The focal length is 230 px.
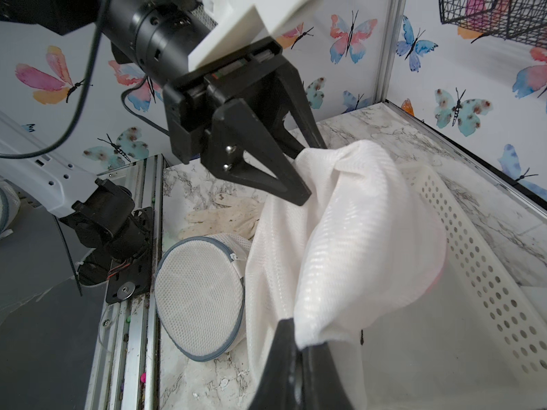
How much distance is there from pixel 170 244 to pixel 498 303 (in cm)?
55.8

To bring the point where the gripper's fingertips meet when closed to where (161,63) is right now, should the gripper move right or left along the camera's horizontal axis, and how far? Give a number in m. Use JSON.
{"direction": "left", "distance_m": 0.081}

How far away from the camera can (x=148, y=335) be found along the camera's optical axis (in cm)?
39.5

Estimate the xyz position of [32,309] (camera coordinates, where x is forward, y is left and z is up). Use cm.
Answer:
(45.0, 42.7, -17.3)

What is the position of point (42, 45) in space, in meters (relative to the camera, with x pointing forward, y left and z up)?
(0.490, 0.451, 0.292)

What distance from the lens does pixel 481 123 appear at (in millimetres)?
495

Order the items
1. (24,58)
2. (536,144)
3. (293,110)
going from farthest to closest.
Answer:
(24,58) → (536,144) → (293,110)

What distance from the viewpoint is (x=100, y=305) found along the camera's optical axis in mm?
432

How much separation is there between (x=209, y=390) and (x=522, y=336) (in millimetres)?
408

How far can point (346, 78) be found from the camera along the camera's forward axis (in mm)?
704

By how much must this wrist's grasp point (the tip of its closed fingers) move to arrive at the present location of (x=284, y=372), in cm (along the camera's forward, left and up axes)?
(-2.8, 0.6, 0.4)

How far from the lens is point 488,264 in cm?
29.4

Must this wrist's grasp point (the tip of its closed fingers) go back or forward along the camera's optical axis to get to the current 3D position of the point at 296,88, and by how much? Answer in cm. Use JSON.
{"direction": "forward", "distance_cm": 6.4}

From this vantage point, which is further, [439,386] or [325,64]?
[325,64]

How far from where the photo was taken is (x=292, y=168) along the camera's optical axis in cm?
14.4

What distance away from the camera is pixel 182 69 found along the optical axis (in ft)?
0.493

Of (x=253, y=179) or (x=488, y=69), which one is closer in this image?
(x=253, y=179)

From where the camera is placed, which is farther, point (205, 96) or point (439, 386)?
point (439, 386)

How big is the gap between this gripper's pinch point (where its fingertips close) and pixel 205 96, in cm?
12.6

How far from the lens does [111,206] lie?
395 mm

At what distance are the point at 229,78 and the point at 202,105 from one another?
0.074 ft

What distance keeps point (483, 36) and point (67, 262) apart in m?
0.957

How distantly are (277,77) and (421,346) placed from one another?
0.365 m

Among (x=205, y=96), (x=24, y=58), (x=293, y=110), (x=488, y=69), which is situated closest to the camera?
(x=205, y=96)

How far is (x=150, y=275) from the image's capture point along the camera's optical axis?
0.453m

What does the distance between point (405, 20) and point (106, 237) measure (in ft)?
2.755

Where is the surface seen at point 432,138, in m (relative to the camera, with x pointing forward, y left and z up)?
(0.578, -0.427, 0.166)
